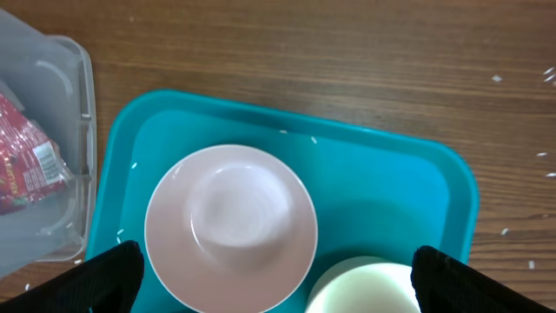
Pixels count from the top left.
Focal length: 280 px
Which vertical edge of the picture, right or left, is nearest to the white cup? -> Right
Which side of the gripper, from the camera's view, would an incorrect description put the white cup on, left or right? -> Left
